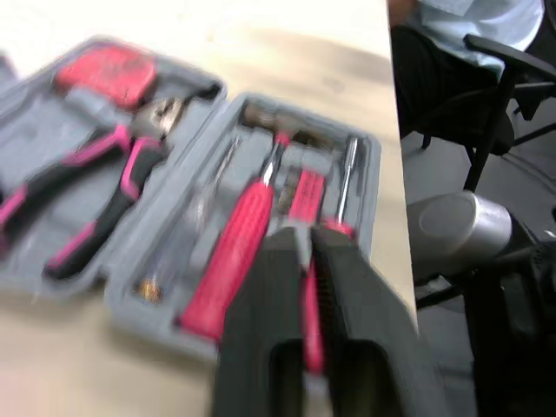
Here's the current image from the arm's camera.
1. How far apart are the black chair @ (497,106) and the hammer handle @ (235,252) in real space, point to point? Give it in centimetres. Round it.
89
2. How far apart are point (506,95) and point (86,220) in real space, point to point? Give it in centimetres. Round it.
94
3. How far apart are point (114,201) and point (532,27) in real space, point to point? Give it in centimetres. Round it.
107
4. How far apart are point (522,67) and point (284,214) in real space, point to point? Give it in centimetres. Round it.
84
